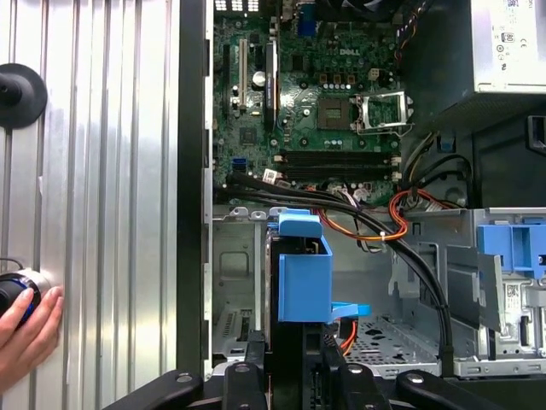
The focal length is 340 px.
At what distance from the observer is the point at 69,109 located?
431 millimetres

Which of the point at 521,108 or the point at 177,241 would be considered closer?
the point at 177,241

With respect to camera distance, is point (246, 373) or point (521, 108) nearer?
point (246, 373)

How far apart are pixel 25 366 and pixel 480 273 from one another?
485 millimetres

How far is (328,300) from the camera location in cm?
12.3

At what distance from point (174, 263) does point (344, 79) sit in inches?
12.63

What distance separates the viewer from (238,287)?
0.43 meters

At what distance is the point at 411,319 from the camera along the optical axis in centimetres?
40.9

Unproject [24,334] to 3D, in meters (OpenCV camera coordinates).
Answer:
(-0.278, 0.140, 0.372)

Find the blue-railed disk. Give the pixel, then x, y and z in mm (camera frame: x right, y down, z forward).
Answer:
(303,273), at (11, 24, 123)

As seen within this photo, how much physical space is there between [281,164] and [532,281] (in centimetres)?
28.0

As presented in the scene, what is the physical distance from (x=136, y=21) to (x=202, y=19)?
22.8cm

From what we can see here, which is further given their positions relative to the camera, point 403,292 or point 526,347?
point 403,292

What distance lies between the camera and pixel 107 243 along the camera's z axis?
425mm

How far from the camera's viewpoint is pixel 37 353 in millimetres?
385

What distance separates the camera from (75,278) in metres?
0.42

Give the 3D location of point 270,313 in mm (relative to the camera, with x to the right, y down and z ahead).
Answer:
(-1, 40, 131)

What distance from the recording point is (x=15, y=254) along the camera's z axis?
0.42 m
